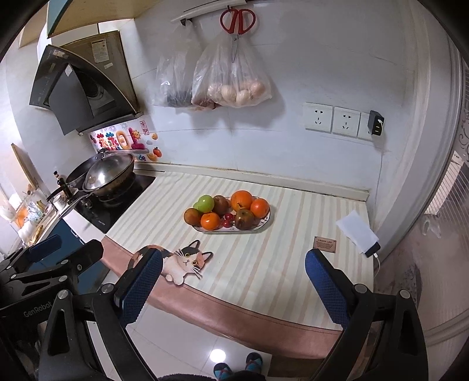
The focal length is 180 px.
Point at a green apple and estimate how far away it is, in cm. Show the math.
Pixel: (205, 202)
Edges: (199, 211), (211, 197)
Size in the image = √((211 − 199)² + (211 − 197)²) = 18 px
True size ≈ 5.8 cm
Depth = focal length × true size ÷ size in the image = 180 × 5.8 ÷ 18 = 58.0 cm
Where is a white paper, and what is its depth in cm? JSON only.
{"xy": [352, 225], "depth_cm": 50.2}
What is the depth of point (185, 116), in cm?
66.3
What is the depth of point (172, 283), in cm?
46.6
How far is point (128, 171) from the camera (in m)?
0.75
